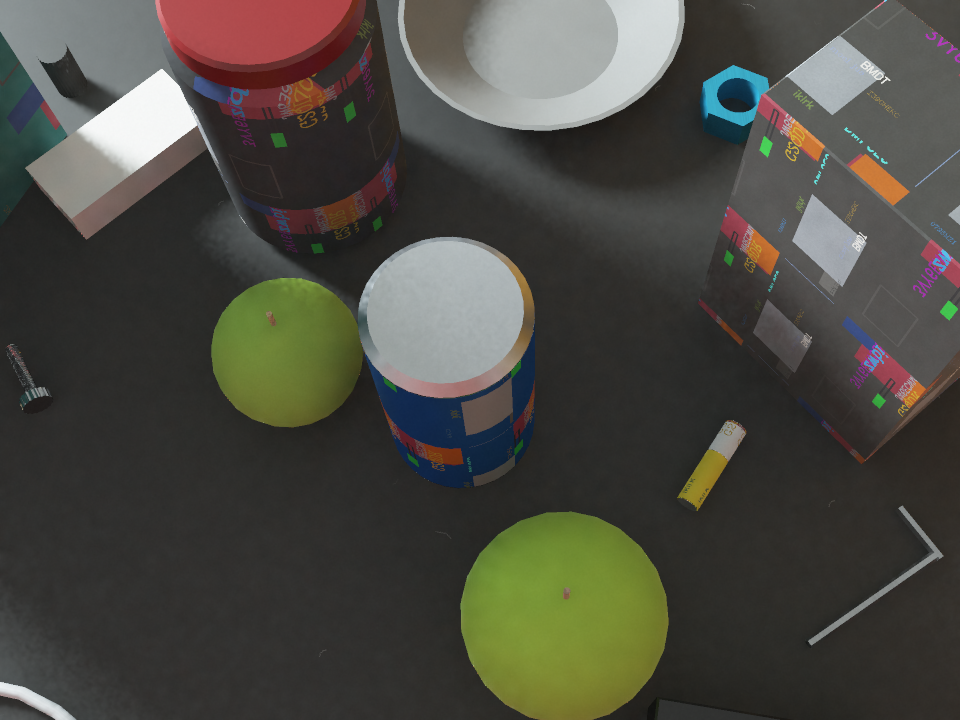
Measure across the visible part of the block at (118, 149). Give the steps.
True size ~ 4.6 cm
Edge pixels: (95, 118), (149, 190)
Apparent size = sqrt((149 - 95)**2 + (190 - 118)**2) = 90 px
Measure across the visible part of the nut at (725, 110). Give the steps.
True size ~ 3.6 cm
Edge pixels: (716, 135), (742, 69)
Apparent size = sqrt((742 - 716)**2 + (135 - 69)**2) = 71 px
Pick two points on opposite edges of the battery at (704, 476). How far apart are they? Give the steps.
True size ~ 4.6 cm
Edge pixels: (686, 506), (738, 423)
Apparent size = sqrt((738 - 686)**2 + (506 - 423)**2) = 98 px
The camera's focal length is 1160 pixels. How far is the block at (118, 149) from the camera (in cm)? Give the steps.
Distance from the camera = focal length * true size / apparent size = 1160 * 4.6 / 90 = 59.3 cm
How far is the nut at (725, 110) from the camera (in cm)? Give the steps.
Distance from the camera = focal length * true size / apparent size = 1160 * 3.6 / 71 = 58.8 cm
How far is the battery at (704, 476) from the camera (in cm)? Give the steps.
Distance from the camera = focal length * true size / apparent size = 1160 * 4.6 / 98 = 54.4 cm
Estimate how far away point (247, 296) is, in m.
0.507
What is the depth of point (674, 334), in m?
0.553
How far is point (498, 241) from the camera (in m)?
0.577
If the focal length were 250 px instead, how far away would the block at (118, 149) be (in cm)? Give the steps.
Distance from the camera = focal length * true size / apparent size = 250 * 4.6 / 90 = 12.8 cm
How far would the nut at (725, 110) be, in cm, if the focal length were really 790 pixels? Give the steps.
Distance from the camera = focal length * true size / apparent size = 790 * 3.6 / 71 = 40.1 cm
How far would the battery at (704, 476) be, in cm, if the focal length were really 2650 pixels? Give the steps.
Distance from the camera = focal length * true size / apparent size = 2650 * 4.6 / 98 = 124.4 cm
